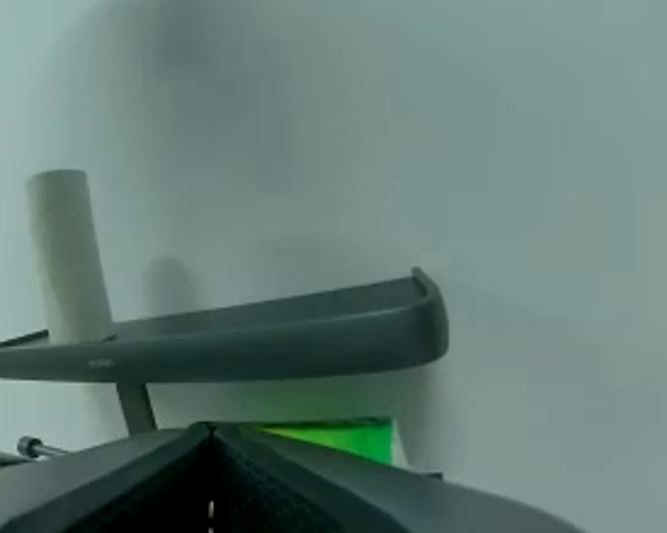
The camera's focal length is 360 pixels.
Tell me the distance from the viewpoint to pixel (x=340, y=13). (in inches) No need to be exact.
8 in
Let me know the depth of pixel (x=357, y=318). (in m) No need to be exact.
0.12 m
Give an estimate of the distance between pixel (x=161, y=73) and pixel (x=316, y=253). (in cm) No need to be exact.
17 cm
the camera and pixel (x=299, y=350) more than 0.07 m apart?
yes
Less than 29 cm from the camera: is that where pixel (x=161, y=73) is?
yes
